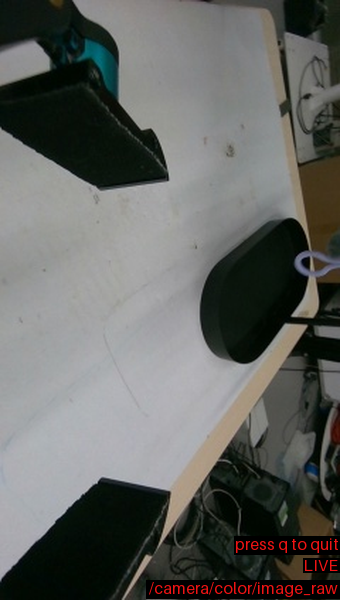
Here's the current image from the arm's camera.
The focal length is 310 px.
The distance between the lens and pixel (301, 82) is 1307 millimetres.
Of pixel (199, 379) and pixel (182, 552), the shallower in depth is pixel (199, 379).
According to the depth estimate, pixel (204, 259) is 403 millimetres from the camera.
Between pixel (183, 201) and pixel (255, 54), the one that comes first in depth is pixel (183, 201).
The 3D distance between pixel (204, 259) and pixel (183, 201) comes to 79 millimetres.
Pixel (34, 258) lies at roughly 250 millimetres from the camera.
